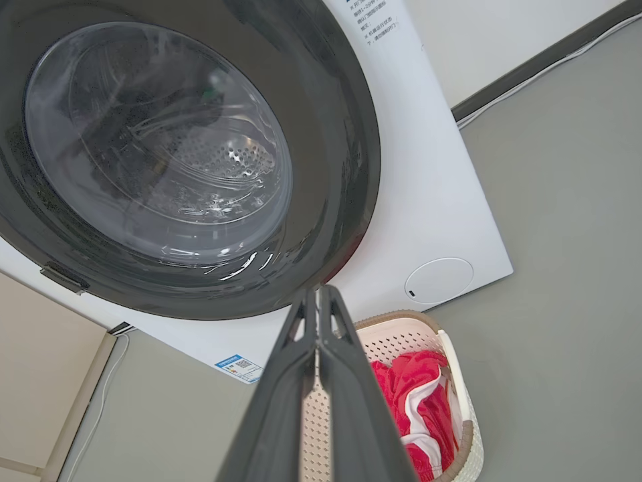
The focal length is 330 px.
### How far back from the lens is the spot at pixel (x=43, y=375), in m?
1.293 metres

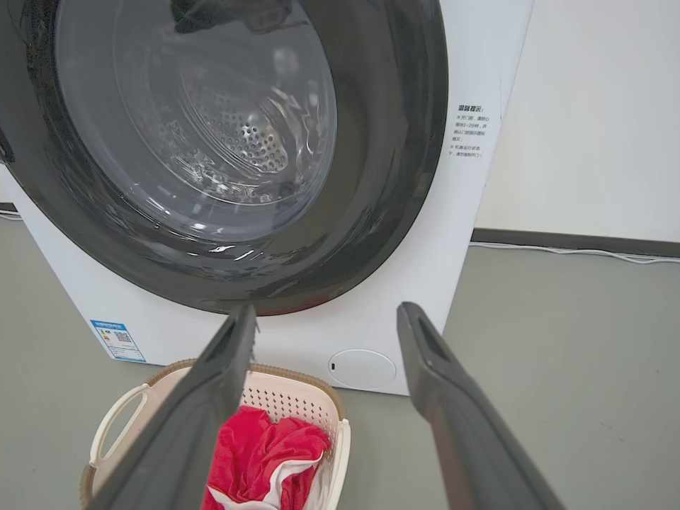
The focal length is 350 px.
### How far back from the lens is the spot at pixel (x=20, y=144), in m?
0.391 metres

